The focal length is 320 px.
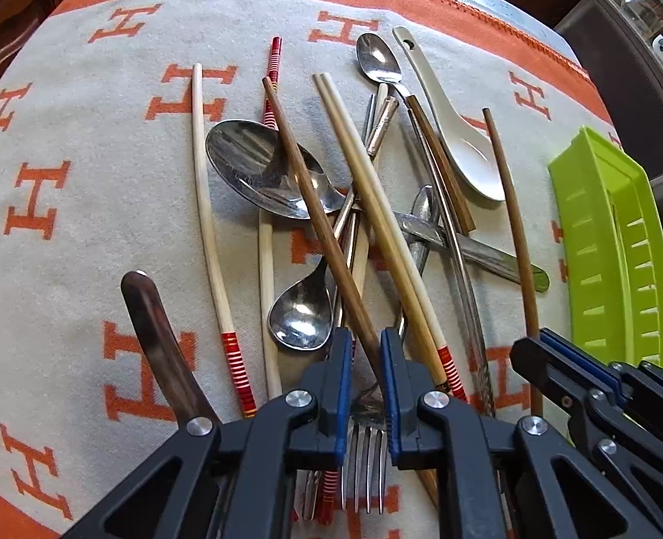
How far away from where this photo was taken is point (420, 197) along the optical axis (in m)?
0.160

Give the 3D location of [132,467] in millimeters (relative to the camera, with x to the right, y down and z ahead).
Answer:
(-92, 89, 103)

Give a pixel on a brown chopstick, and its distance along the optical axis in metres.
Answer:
[310,196], 0.131 metres

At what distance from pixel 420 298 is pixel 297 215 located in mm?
64

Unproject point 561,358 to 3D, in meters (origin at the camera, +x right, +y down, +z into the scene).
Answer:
(0.095, 0.039, 0.105)

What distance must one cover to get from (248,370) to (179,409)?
3.6 centimetres

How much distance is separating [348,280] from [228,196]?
0.222ft

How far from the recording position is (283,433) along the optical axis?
0.226 feet

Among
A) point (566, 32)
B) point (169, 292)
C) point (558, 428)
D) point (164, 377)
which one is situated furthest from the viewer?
point (566, 32)

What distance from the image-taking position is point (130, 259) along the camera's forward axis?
124 millimetres

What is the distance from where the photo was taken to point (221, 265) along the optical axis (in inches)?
5.24

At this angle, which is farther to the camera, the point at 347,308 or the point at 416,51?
the point at 416,51

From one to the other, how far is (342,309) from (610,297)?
0.159m

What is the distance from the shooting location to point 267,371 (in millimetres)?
126

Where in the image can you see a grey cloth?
[76, 228]

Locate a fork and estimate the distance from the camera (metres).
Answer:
[364, 457], 0.125 metres

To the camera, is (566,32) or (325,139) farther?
(566,32)

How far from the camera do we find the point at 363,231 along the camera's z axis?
0.480 ft

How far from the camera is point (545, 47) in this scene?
0.258 metres

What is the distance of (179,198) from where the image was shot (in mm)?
135
